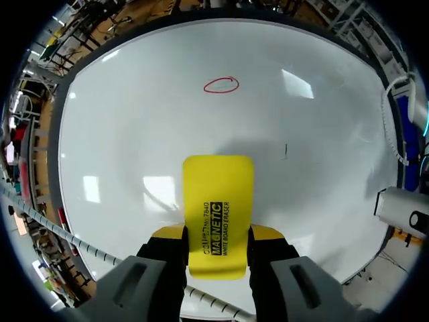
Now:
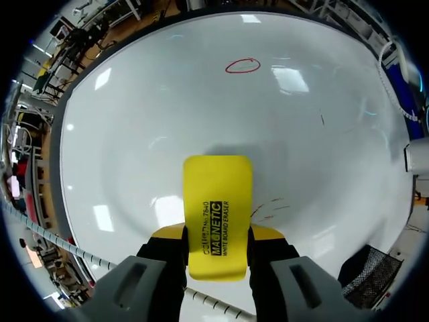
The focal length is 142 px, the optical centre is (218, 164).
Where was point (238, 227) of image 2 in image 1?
moved
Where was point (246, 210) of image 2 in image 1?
moved
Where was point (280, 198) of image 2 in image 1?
hidden
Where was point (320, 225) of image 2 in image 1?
hidden
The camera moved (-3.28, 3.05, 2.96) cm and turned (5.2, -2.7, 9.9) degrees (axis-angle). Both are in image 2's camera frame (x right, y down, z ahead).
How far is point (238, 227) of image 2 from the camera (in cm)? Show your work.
Same point in image 1: it moved, so can't triangulate
Estimated depth ≈ 8.8 cm
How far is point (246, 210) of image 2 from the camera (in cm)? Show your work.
Same point in image 1: it moved, so can't triangulate
Estimated depth ≈ 8.8 cm
